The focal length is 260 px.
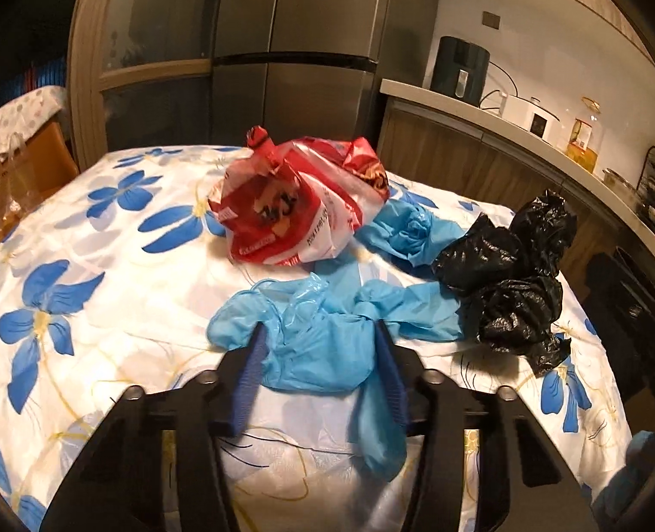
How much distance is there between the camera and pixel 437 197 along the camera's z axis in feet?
1.11

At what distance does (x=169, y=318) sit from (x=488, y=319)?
169 mm

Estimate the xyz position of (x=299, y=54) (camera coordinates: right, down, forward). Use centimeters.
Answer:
(-8.0, -64.7, 60.4)

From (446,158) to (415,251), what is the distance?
0.68m

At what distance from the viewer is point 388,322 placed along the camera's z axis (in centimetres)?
13.1

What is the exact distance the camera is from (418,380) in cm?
7.7

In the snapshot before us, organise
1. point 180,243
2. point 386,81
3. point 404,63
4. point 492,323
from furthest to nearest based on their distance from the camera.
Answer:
1. point 404,63
2. point 386,81
3. point 180,243
4. point 492,323

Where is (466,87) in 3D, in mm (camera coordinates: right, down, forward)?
(534, -674, 716)

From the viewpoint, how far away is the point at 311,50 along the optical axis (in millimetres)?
580

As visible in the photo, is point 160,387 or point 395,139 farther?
point 395,139

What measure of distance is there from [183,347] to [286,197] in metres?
0.09

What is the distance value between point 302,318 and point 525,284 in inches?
4.90

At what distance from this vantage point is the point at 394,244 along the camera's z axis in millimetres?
182

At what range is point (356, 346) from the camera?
0.10 meters

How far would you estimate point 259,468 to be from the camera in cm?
7.6

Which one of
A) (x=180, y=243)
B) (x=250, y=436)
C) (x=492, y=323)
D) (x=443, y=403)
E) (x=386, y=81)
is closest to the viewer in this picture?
(x=443, y=403)

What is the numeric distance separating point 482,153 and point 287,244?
0.74m

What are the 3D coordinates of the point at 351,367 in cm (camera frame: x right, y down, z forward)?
(1.0, 4.0, 9.9)

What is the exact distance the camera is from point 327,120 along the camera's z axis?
0.70 metres

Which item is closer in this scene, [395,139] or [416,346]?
[416,346]

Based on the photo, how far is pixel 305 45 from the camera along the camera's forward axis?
1.893ft

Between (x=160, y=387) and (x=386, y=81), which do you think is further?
(x=386, y=81)

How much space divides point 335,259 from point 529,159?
75.3 cm
